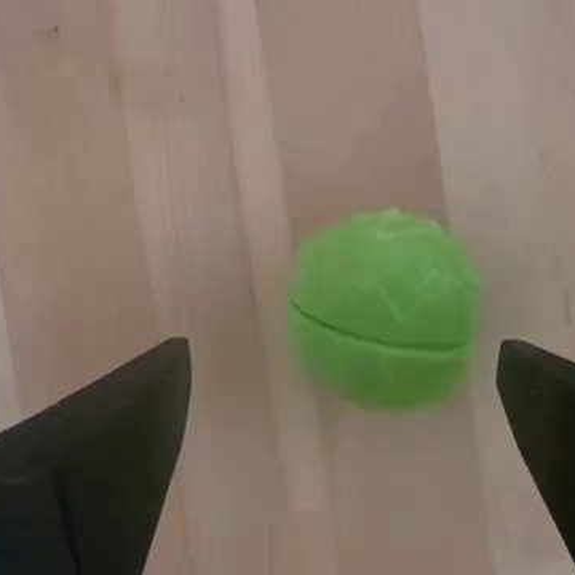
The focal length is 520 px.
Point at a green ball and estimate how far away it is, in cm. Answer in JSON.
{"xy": [385, 286], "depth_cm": 11.9}
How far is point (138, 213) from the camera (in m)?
0.16
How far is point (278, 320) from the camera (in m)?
0.16
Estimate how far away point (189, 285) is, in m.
0.16
